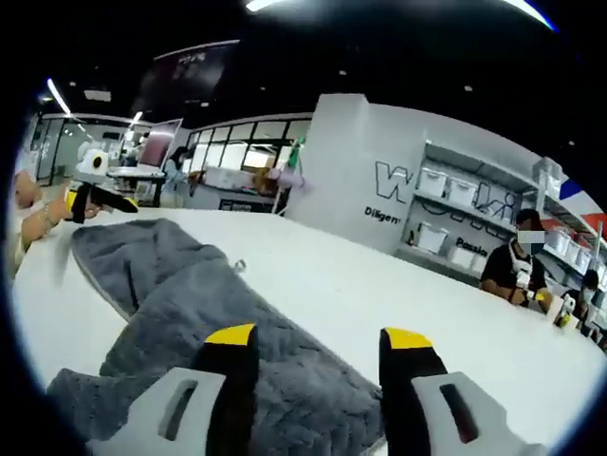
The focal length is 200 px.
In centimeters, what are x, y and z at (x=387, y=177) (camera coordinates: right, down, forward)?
(95.0, -79.7, 244.1)

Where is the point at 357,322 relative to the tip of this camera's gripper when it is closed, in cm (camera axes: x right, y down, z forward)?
(5.3, 7.5, 15.8)

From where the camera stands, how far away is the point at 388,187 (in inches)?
96.37

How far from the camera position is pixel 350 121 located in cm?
249.6

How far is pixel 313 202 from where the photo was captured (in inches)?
111.76

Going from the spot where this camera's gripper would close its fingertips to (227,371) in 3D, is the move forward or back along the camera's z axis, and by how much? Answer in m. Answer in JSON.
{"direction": "back", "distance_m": 0.063}

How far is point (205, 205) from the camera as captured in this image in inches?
88.16

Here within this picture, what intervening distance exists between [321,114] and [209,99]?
8.341ft

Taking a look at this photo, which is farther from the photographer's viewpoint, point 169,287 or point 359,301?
point 359,301

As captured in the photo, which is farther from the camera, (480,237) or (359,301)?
(480,237)

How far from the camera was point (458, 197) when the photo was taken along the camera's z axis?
1.542 meters

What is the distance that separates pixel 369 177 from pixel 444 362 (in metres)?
2.597

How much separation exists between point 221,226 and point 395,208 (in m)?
2.271

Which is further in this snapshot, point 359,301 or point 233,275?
point 359,301

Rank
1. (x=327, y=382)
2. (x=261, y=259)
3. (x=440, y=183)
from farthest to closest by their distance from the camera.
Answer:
1. (x=440, y=183)
2. (x=261, y=259)
3. (x=327, y=382)

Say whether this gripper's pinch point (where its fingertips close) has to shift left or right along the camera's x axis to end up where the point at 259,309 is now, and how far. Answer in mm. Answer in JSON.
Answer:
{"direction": "left", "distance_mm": 85}

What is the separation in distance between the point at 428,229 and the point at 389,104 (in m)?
1.891

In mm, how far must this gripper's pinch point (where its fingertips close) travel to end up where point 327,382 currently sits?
74

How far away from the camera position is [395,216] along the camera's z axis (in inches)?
95.40

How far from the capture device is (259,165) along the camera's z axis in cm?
417.5

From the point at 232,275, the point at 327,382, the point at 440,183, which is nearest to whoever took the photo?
the point at 327,382

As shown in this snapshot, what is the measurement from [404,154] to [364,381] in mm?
2721

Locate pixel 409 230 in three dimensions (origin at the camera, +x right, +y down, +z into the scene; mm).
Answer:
(1178, -93, 2325)

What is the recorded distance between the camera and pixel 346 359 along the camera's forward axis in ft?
0.652

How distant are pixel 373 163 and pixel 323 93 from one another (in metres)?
1.489

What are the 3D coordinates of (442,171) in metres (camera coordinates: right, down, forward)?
(1.581, -0.824, 2.038)

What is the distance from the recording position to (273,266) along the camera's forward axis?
0.421 metres
